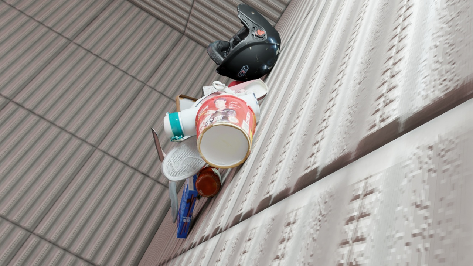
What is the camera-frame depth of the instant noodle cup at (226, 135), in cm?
71.3
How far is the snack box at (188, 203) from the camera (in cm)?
89.0
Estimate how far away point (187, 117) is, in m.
0.76
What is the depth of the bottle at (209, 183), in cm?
87.8
